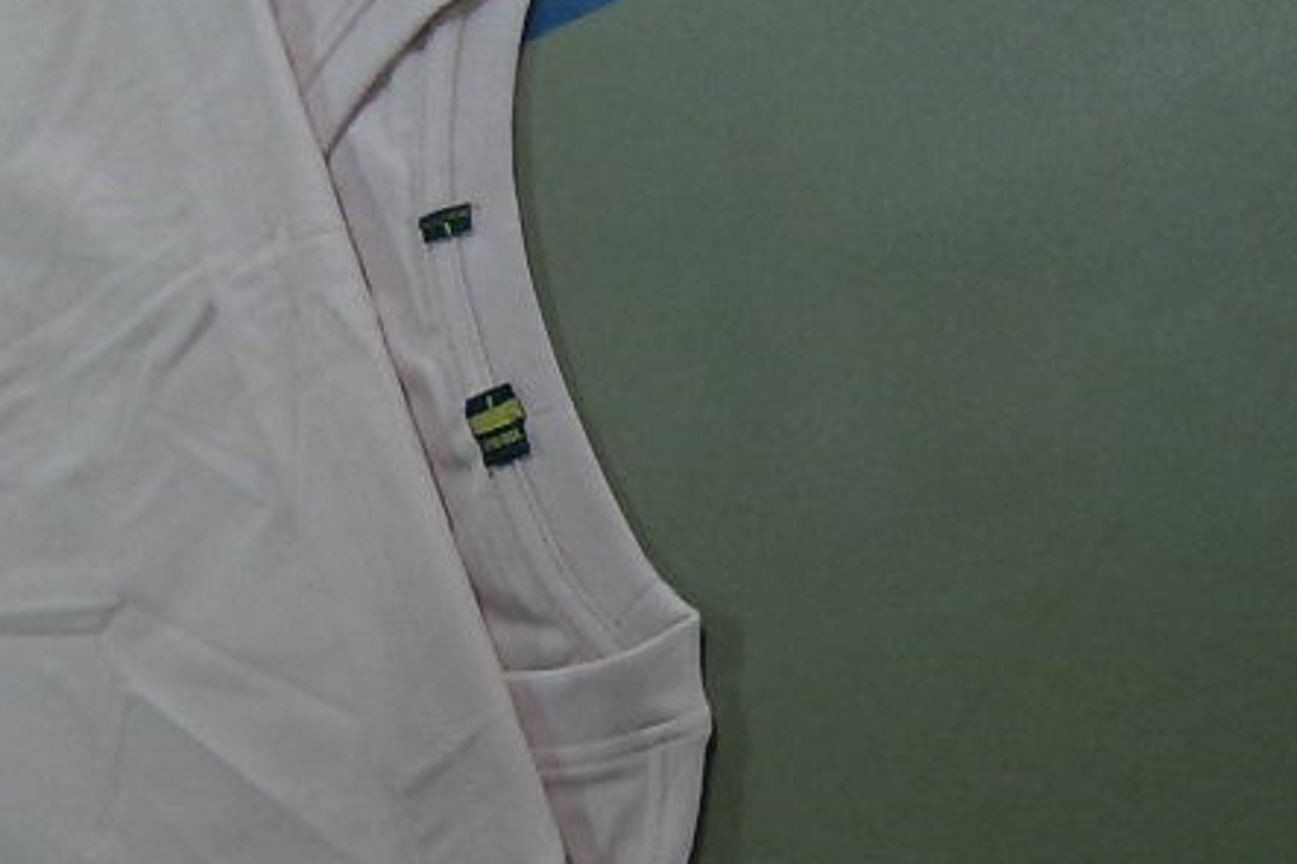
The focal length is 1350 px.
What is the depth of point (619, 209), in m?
0.30
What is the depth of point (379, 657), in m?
0.30
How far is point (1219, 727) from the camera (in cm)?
24.9
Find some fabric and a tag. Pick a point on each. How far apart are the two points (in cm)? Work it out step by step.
Fabric: at (282, 721), depth ≈ 30.6 cm
Tag: at (496, 420), depth ≈ 29.9 cm
Difference across the image ≈ 8.4 cm
Depth difference = 30.6 - 29.9 = 0.7 cm
Distance = √(difference across the image² + depth difference²) = √(8.4² + 0.7²) = 8.4 cm
